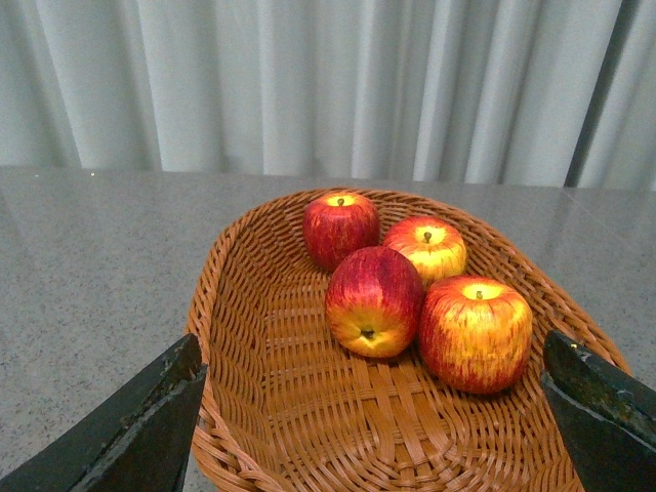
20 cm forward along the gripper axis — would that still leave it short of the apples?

no

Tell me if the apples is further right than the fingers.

yes

